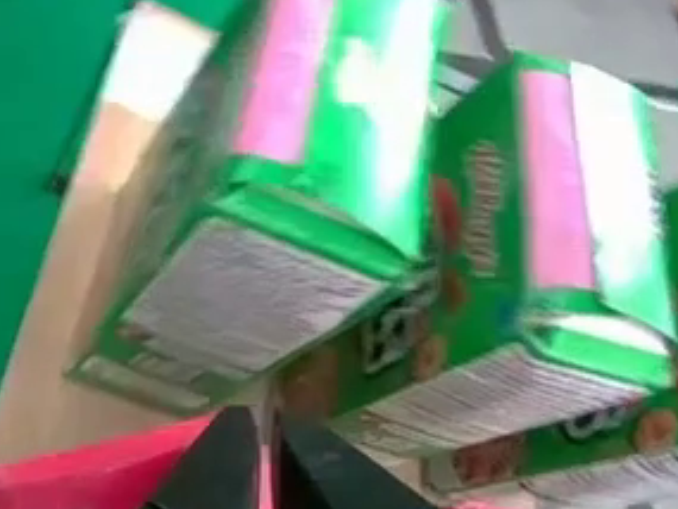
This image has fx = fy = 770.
[request] Between point (331, 65) and point (243, 460), which is at greater depth? Answer in a sentence.
[reply] The more distant is point (331, 65).
[request] Depth of point (286, 129) from the viewer? Tell me briefly.
[reply] Maybe 13.7 centimetres.
[request] I want to know how far point (260, 91) is from the camera. Answer in a sentence.
[reply] The depth is 14.0 centimetres.
[request] What's the distance between point (586, 172) and point (331, 65)? Tell me briefly.
[reply] Looks like 6.0 centimetres.
